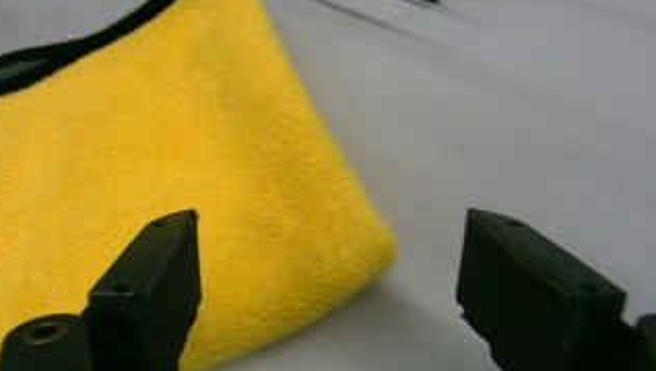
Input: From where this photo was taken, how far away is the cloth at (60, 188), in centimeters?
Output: roughly 16 centimeters
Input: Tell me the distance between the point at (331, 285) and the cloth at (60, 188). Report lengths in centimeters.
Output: roughly 11 centimeters
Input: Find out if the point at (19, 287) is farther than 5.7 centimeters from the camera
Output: yep
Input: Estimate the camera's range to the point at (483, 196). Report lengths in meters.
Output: roughly 0.16 meters
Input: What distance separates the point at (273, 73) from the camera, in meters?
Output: roughly 0.18 meters
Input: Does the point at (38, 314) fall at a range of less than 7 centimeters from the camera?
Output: nope
